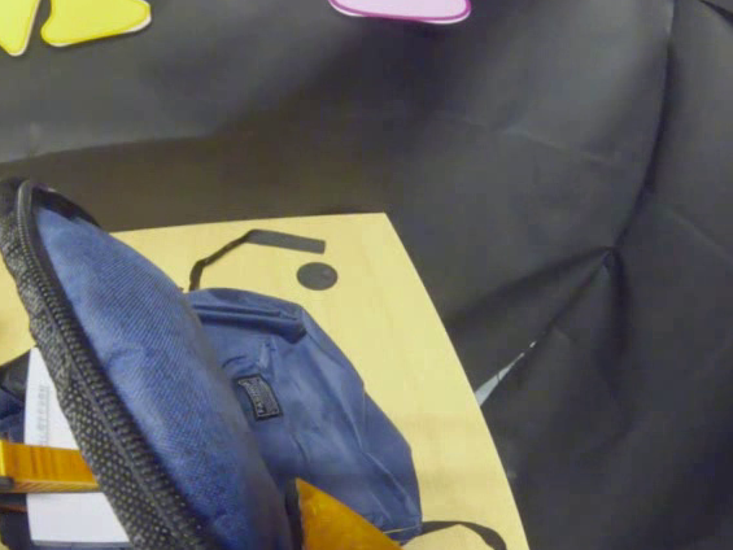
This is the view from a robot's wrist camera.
Q: Tell me how far into the scene the wooden table seen at x=417, y=349 sits, measured from the camera. (in mm)
A: 521 millimetres
Q: How far does the schoolbag seen at x=317, y=415 sit from the surface at x=588, y=522? (in mm)
A: 680 millimetres
Q: Tell which is farther away: the surface at x=344, y=235 or the schoolbag seen at x=317, y=415.
A: the surface at x=344, y=235
Q: Looking at this photo, what's the depth of the surface at x=422, y=217? (in mm)
A: 721 millimetres
Q: Say how far the surface at x=42, y=135 is from the wooden table seen at x=417, y=349. (in mm)
A: 615 millimetres
